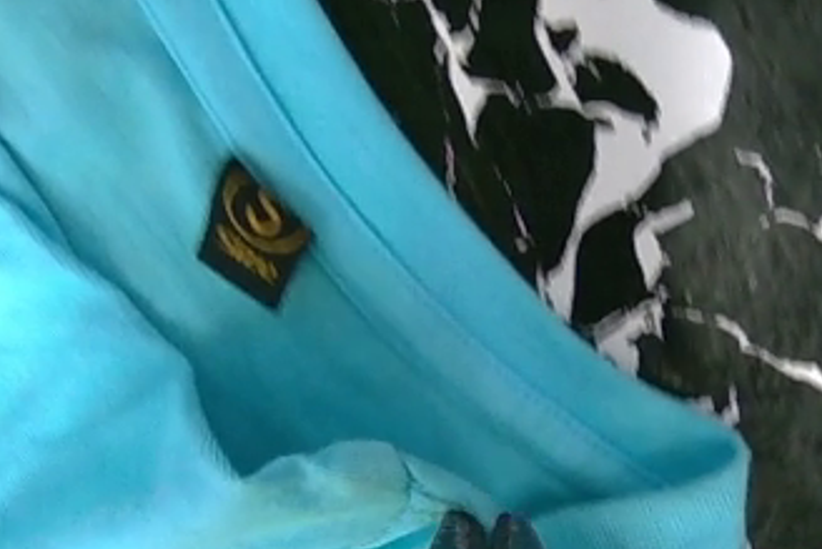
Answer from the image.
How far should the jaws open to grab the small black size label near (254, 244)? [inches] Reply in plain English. To fit around the small black size label near (254, 244), the fingers should spread 0.6 in.
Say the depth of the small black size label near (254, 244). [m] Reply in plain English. The range from the camera to the small black size label near (254, 244) is 0.149 m.
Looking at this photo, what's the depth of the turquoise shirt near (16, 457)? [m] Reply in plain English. The range from the camera to the turquoise shirt near (16, 457) is 0.158 m.
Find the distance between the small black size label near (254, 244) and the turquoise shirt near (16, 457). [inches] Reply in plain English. distance from the small black size label near (254, 244) to the turquoise shirt near (16, 457) is roughly 2.1 in
